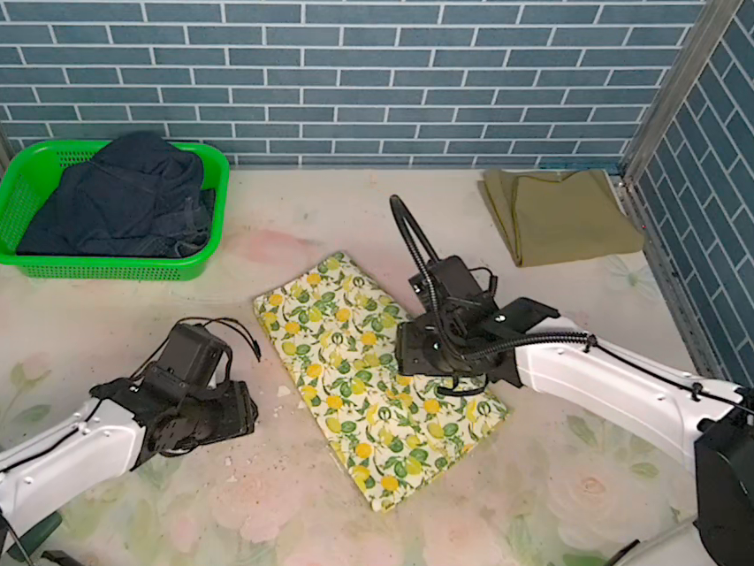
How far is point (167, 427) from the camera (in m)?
0.65
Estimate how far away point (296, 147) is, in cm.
124.4
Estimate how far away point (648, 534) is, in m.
0.83
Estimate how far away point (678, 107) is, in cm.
113.9
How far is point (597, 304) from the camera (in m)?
1.07
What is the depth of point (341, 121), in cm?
119.6
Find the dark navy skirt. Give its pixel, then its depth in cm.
(142, 195), 110.9 cm
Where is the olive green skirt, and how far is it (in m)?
(571, 215), 1.154 m
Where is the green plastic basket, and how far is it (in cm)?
(26, 172), 113.0 cm
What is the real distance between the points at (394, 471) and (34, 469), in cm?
51.4
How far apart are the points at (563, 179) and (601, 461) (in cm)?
52.7
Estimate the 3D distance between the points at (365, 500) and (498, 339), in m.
0.34
